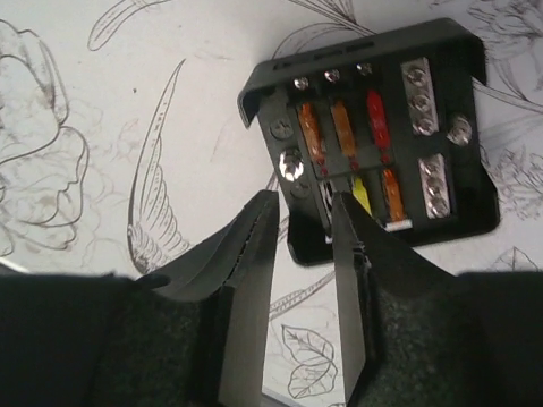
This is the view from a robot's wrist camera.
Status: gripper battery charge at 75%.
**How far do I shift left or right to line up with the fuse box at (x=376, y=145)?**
My estimate is 3.1 cm to the right.

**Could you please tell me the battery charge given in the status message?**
75%

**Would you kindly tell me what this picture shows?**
The picture shows a gripper's two dark fingers in front of a black box holding small orange, red and yellow parts and metal fittings, on a pale surface with botanical line drawings.

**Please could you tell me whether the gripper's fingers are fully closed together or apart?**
Apart, with a gap between them

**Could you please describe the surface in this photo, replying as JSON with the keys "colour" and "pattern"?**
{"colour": "white", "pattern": "dark line drawings of leaves and flowers"}

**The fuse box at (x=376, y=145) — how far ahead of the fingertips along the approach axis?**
Close to 2.9 cm.

